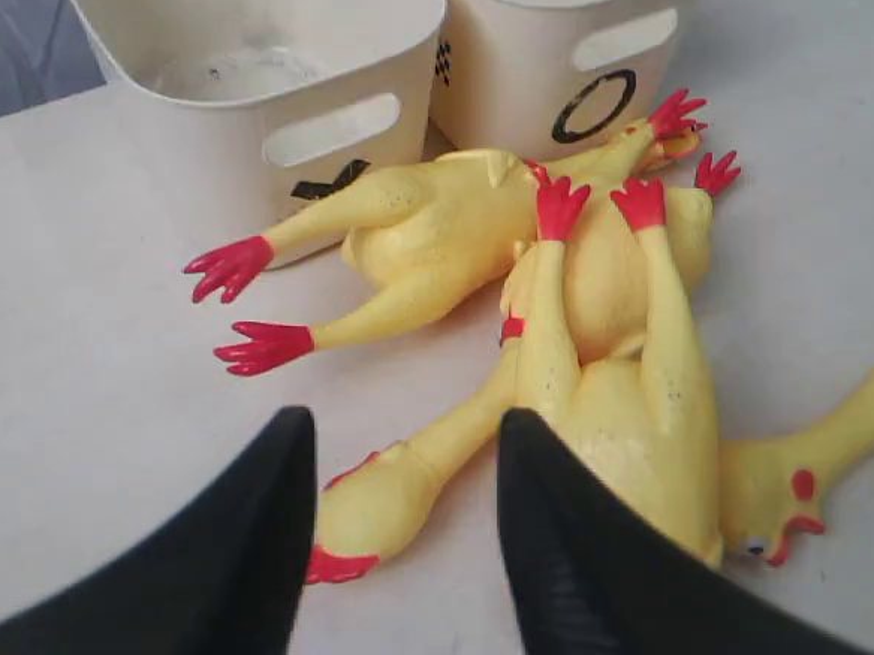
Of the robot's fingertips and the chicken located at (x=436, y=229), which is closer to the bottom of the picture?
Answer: the robot's fingertips
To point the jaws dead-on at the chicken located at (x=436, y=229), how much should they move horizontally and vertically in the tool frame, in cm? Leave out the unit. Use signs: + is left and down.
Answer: [-1.6, 5.0]
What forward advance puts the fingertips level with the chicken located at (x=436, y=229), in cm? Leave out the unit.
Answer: 27.2
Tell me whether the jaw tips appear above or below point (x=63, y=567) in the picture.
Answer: above
